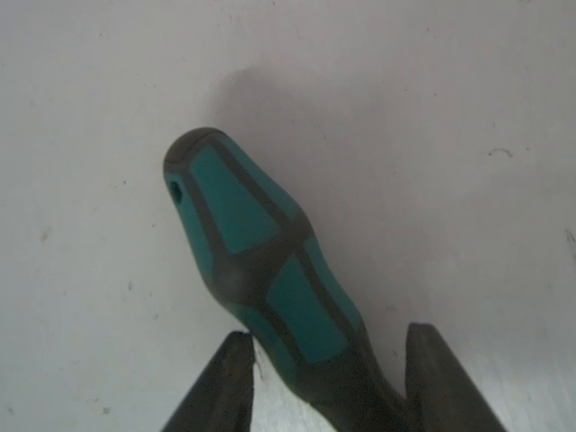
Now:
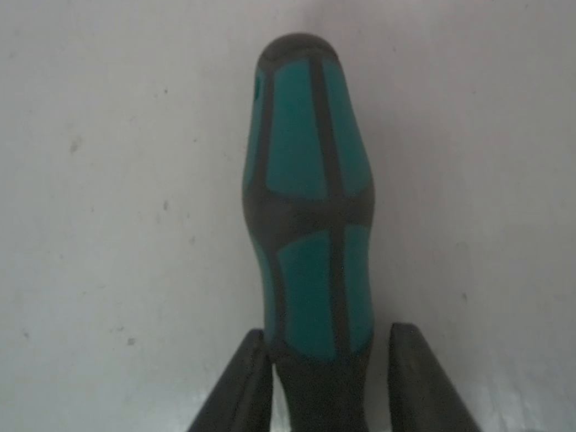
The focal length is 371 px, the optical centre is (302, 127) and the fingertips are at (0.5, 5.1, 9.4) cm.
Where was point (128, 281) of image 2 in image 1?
[101, 356]
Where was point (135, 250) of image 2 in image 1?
[105, 328]
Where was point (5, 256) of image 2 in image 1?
out of view
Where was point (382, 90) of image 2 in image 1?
[319, 165]
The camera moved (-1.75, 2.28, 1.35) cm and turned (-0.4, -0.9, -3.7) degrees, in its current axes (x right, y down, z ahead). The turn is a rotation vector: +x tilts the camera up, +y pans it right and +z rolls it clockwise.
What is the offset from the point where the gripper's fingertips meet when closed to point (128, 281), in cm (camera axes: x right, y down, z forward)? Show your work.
In image 1: (101, 356)
Lens distortion: small, but non-square pixels can throw off triangulation
Depth ≈ 11.0 cm
Right of the camera ≈ -5.2 cm
Down from the camera ≈ 4.3 cm
From the fingertips = (right, down, depth) − fingertips = (-5.2, 4.3, 11.0) − (0.5, 5.1, 9.4) = (-5.7, -0.8, 1.6) cm
If I closed now, would that point be between the fingertips? no
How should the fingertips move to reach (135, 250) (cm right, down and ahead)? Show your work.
In image 1: (105, 328)
Lens distortion: small, but non-square pixels can throw off triangulation
Depth ≈ 11.0 cm
Right of the camera ≈ -5.0 cm
Down from the camera ≈ 3.4 cm
From the fingertips = (right, down, depth) − fingertips = (-5.0, 3.4, 11.0) − (0.5, 5.1, 9.4) = (-5.5, -1.7, 1.6) cm
If I closed now, would that point be between the fingertips? no
